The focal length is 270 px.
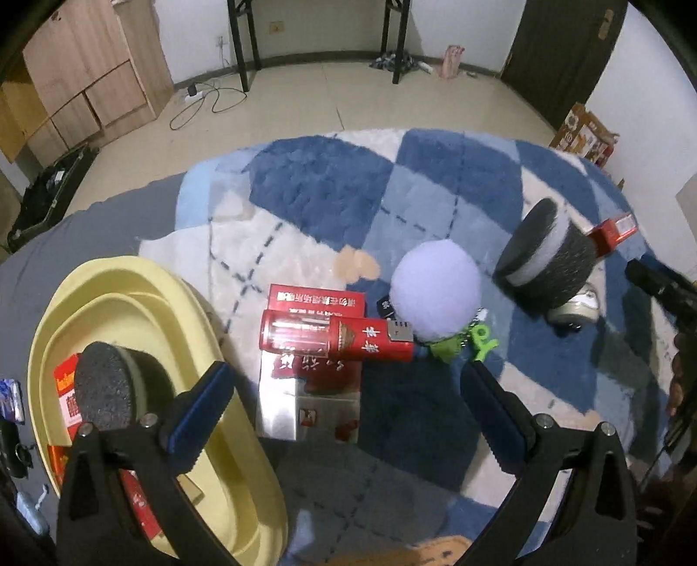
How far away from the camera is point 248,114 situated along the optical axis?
0.98 m

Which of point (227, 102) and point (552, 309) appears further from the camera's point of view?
point (227, 102)

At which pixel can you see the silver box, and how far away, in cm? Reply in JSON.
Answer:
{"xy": [309, 405], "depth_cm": 12.9}

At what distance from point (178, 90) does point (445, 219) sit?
1966 millimetres

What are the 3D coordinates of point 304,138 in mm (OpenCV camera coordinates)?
(-38, -146, 227)

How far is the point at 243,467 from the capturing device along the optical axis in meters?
0.11

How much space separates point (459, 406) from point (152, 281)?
8.49 inches

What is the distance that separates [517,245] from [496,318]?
2.15 inches

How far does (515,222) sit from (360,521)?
0.874 feet

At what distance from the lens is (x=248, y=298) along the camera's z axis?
0.565 ft

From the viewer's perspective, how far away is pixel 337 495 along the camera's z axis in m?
0.14

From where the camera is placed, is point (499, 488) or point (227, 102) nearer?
point (499, 488)

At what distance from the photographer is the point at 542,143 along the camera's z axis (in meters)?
1.08

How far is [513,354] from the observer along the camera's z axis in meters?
0.17

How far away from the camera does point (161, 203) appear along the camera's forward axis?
7.85 inches

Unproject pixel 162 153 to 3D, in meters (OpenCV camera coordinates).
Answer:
(-0.831, -0.626, 0.894)

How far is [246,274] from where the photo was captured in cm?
17.6

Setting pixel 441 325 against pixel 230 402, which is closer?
pixel 230 402
